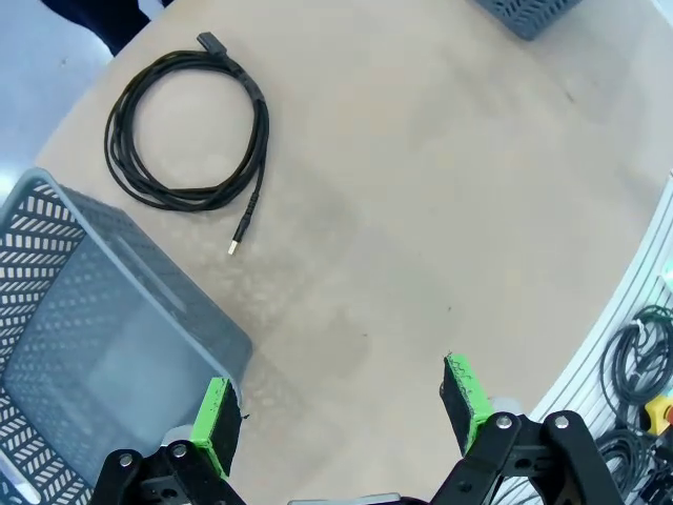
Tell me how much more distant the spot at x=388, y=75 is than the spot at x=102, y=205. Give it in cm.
6.2 centimetres
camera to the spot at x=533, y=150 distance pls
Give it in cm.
35.4 centimetres
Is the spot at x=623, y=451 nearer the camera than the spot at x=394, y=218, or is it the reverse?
the spot at x=394, y=218
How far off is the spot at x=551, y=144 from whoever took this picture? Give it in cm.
35.6 centimetres
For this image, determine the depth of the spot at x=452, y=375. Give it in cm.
12.8 centimetres
